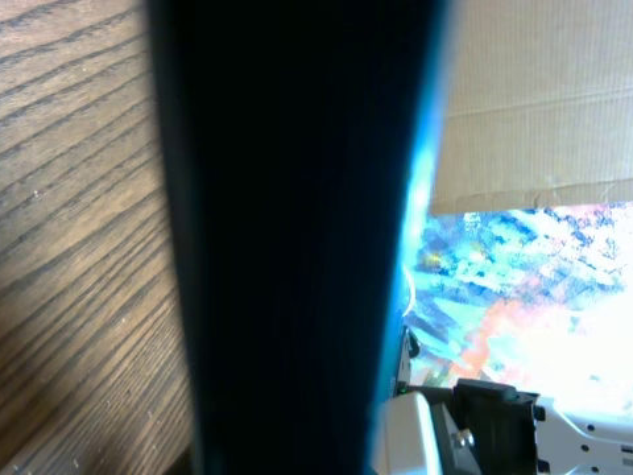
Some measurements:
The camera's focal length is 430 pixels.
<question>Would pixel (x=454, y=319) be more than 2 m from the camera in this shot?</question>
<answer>no</answer>
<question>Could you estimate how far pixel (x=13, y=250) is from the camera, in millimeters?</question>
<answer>117</answer>
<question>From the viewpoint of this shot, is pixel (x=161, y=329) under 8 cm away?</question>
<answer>no</answer>
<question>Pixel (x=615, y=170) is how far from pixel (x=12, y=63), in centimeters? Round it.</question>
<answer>95</answer>
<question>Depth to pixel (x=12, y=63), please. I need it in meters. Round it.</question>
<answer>0.12</answer>
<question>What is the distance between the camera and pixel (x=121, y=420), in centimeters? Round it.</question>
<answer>8</answer>
